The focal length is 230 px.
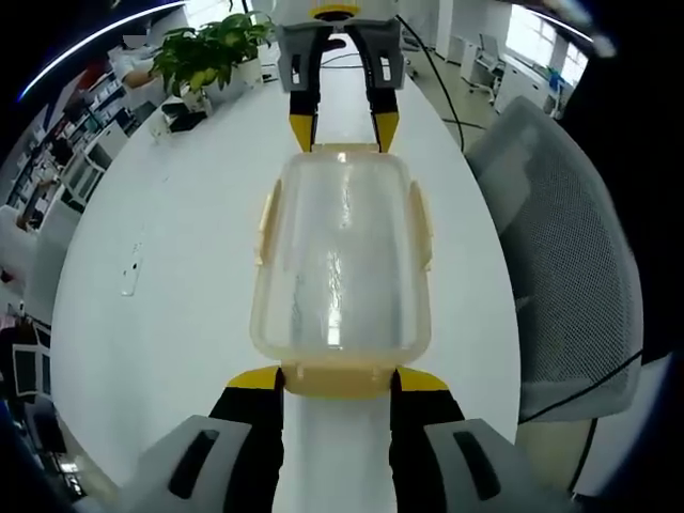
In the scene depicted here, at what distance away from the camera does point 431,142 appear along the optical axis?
0.346 meters

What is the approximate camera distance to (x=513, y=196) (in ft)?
0.903

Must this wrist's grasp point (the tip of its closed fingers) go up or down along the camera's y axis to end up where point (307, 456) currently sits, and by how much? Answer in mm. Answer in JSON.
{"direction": "down", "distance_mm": 153}

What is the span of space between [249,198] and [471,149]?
15.30 inches

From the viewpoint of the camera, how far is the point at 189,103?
1.507 feet

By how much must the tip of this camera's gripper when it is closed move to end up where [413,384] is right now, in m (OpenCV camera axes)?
(0.036, 0.003, -0.038)

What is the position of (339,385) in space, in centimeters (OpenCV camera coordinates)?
(0.1, 6.4, 10.8)

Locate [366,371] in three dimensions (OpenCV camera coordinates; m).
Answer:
(0.014, 0.055, 0.107)

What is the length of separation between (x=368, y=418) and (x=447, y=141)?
458 millimetres

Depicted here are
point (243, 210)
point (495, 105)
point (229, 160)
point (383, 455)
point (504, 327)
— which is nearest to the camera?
point (383, 455)

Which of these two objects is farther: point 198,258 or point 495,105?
point 495,105

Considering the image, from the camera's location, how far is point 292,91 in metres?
0.141

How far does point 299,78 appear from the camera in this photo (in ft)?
0.433

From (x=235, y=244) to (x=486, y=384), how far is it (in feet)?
1.176

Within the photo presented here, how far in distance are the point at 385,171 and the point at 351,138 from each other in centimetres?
22.1

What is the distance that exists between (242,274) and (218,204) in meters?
0.137

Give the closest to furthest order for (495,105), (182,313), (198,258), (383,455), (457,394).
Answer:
(383,455)
(457,394)
(182,313)
(198,258)
(495,105)

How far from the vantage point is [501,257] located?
0.251 meters

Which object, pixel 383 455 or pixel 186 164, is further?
pixel 186 164

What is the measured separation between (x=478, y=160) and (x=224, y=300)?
45.5 centimetres

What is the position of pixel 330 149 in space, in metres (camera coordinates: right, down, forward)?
(-0.006, -0.102, 0.183)

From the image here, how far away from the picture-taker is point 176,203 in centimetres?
32.6

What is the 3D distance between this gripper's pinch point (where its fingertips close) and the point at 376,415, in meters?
0.128

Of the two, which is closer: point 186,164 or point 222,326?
point 222,326

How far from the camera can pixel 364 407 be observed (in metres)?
0.193

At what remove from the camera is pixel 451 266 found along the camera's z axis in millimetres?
250

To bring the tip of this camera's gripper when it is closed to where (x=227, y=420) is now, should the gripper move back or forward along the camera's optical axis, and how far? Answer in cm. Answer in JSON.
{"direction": "back", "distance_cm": 6.6}
